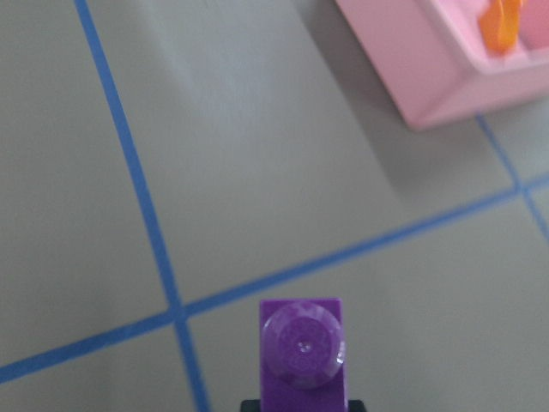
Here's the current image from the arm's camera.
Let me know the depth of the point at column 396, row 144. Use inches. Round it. 17 inches
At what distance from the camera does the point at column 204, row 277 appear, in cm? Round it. 31 centimeters
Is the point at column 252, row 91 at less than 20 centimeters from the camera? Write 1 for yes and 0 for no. 0
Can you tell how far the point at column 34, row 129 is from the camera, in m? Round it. 0.31 meters
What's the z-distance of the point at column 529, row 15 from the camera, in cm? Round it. 57 centimeters
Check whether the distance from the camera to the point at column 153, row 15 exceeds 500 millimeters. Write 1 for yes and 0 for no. 0
